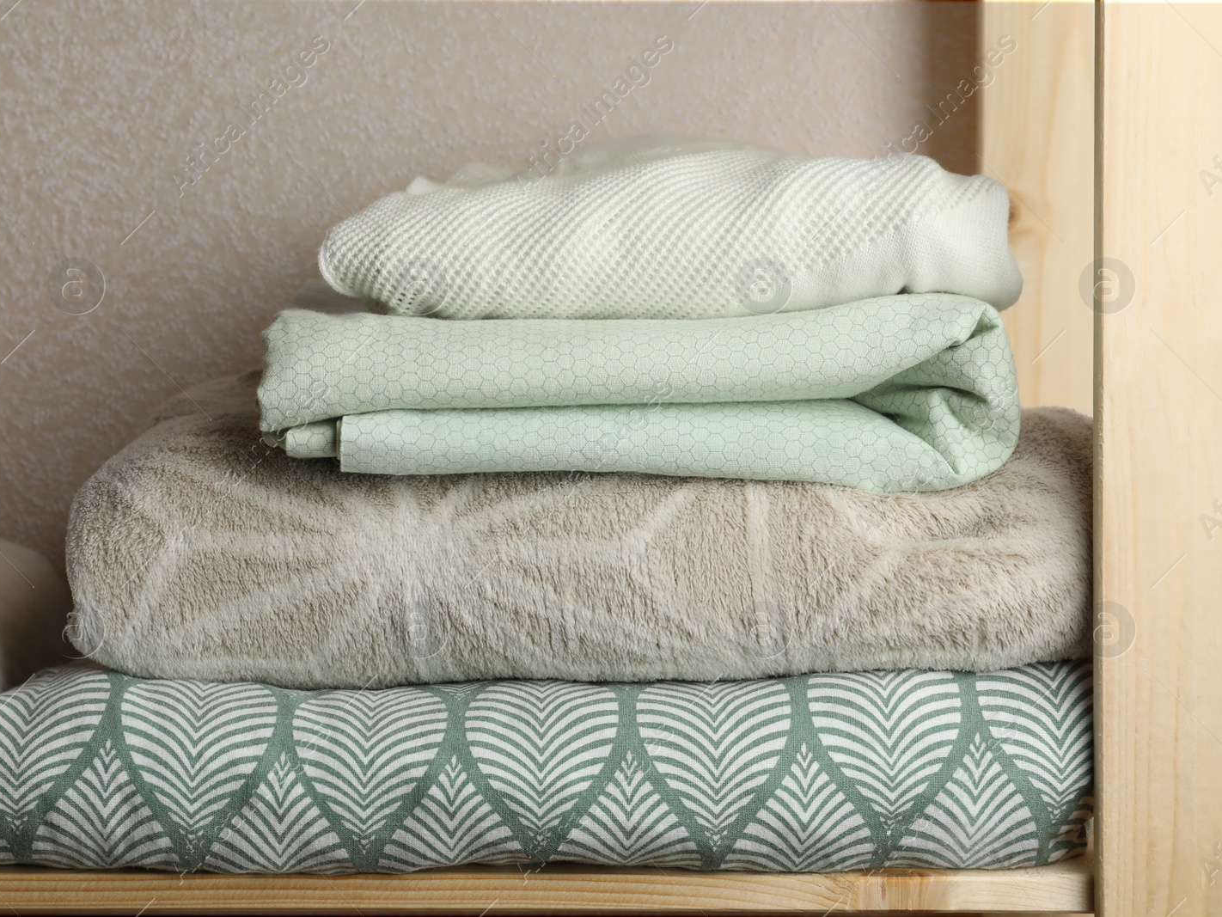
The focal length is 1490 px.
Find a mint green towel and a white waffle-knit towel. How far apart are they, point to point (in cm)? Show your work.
Mint green towel: at (654, 394), depth ≈ 54.4 cm
White waffle-knit towel: at (678, 236), depth ≈ 56.4 cm
Difference in the image plane ≈ 6.1 cm
Depth difference = 56.4 - 54.4 = 2.0 cm
Straight-line distance = sqrt(difference in the image plane^2 + depth difference^2) = sqrt(6.1^2 + 2.0^2) = 6.4 cm
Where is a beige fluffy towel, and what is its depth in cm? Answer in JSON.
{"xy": [562, 565], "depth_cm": 54.4}
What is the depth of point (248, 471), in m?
0.575
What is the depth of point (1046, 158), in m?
0.784
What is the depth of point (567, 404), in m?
0.548
